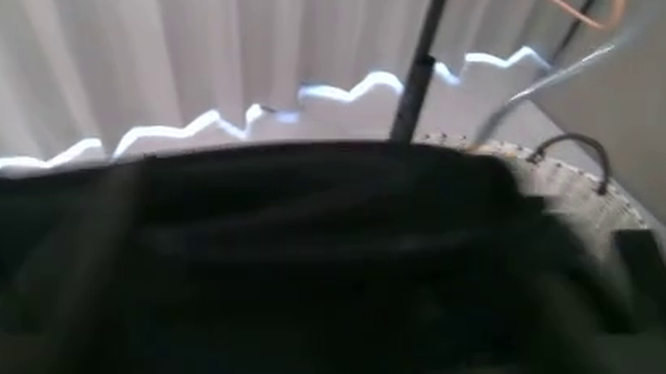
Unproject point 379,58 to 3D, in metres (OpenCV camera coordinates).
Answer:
(0.149, -0.419, 1.751)

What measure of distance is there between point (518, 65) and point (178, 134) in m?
1.227

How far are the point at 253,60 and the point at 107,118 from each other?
1.504 ft

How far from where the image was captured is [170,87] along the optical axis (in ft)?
4.747

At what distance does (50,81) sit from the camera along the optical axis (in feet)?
4.237

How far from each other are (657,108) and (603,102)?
0.506ft

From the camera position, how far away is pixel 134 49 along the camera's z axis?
1318mm

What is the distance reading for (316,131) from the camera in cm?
166.5

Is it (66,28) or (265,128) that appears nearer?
(66,28)

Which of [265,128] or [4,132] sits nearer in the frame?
[4,132]

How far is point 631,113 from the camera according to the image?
1615mm

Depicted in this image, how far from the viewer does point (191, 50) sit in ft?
4.568

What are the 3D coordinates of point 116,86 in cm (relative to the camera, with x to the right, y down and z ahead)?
(-59.9, -28.1, 138.7)

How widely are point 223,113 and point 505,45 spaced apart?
1020mm

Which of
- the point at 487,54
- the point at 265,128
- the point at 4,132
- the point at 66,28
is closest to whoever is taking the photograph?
the point at 66,28

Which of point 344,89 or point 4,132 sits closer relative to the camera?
point 4,132

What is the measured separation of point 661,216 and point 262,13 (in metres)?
1.240

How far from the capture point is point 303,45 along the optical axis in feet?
5.060

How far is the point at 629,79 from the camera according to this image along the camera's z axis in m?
1.605

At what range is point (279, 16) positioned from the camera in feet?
4.651

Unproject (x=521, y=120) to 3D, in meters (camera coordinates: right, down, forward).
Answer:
(0.607, -0.218, 1.806)

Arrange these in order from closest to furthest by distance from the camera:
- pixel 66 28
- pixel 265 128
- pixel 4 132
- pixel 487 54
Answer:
pixel 66 28
pixel 4 132
pixel 265 128
pixel 487 54

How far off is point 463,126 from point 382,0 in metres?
0.493
